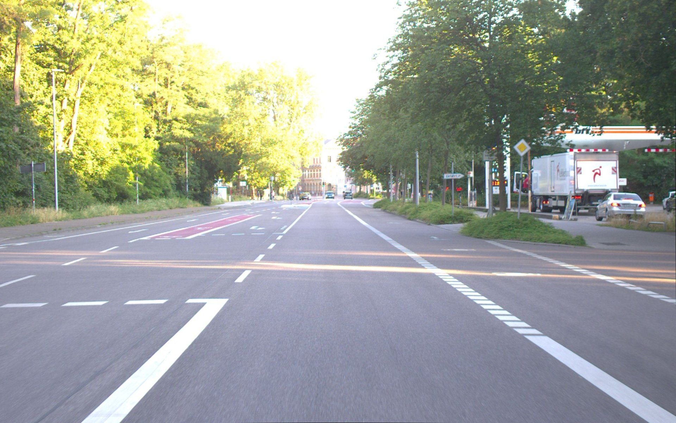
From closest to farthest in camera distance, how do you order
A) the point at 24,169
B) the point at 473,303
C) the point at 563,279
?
the point at 473,303 → the point at 563,279 → the point at 24,169

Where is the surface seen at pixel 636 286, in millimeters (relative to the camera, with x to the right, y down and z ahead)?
(4997, 1306, 20081)

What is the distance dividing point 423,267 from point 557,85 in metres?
19.0

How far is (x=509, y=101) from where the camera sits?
137 feet

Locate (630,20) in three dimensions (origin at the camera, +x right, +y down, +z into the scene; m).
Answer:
(9.67, -6.09, 39.60)

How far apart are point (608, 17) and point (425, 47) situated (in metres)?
6.48

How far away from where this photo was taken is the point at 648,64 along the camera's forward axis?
137 feet

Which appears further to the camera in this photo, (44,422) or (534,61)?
(534,61)

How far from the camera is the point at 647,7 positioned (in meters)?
37.9

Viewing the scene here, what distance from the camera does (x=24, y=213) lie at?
59067 millimetres

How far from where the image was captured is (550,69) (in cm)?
3863

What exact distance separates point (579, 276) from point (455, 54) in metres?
17.1

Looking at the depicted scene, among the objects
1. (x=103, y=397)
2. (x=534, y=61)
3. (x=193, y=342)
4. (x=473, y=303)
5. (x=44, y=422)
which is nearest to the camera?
(x=44, y=422)

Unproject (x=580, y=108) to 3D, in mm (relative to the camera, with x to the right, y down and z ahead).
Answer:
(8459, -3379, 41748)

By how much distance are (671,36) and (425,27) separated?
34.4 ft

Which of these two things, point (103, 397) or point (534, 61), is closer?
point (103, 397)

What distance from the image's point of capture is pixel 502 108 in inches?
1564

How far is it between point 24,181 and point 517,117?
110 feet

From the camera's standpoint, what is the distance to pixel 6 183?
54120mm

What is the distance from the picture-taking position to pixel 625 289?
63.3ft

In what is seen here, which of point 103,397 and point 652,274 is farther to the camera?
point 652,274

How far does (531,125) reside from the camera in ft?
143

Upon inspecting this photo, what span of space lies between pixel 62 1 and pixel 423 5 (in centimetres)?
3042
